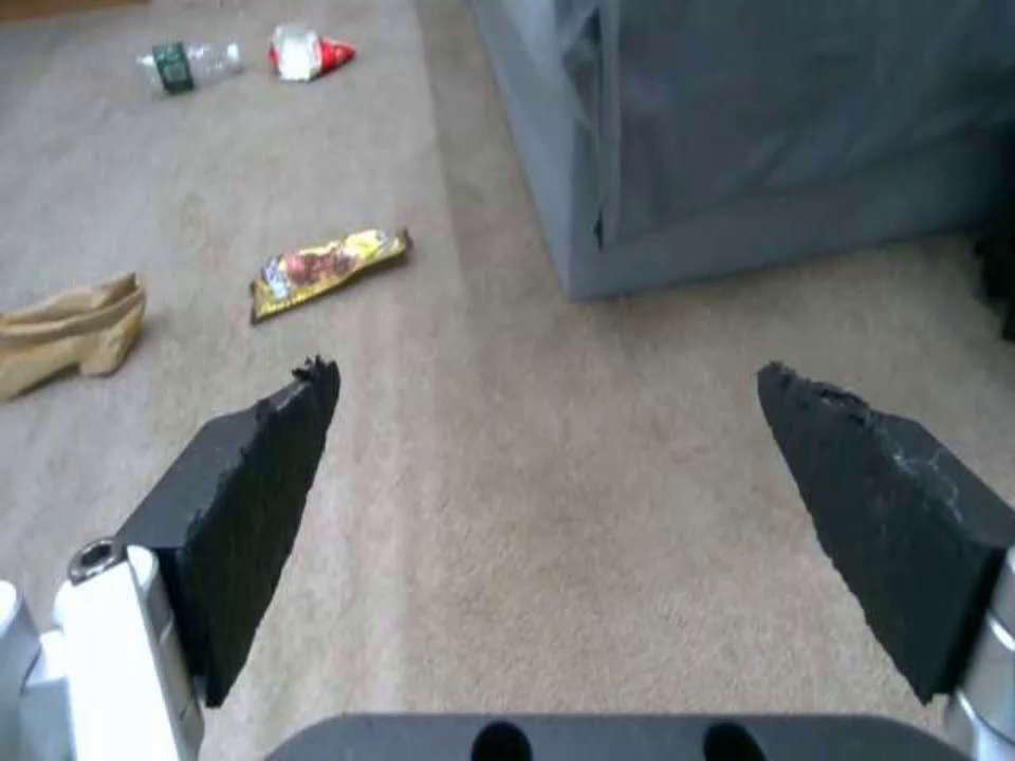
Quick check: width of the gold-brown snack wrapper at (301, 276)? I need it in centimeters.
roughly 5.9 centimeters
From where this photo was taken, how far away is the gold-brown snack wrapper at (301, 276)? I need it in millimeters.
I'd say 640 millimeters.
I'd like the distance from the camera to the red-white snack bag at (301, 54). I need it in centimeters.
98.7 centimeters or so.
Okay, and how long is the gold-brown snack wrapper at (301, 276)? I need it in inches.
It comes to about 7.8 inches.
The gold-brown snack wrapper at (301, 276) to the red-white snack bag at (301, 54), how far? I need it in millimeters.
Best guess: 530 millimeters.
